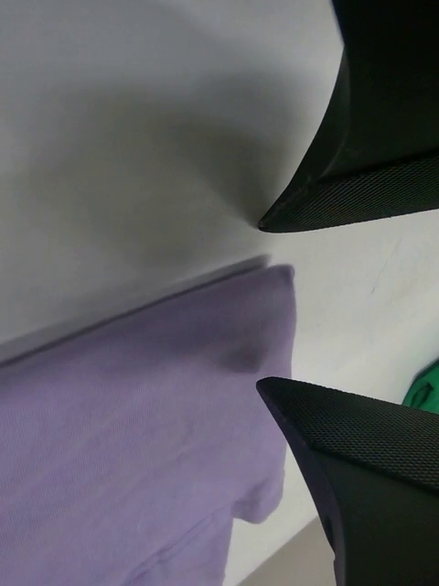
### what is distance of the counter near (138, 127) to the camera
around 101mm

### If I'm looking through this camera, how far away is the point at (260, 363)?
around 181mm

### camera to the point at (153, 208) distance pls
around 117mm

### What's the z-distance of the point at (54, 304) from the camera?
around 113mm

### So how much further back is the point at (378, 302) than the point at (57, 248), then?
around 147mm

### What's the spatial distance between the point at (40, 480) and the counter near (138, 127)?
around 142mm

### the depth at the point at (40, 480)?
around 147mm

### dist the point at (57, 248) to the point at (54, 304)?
around 19mm

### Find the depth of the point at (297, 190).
around 100mm

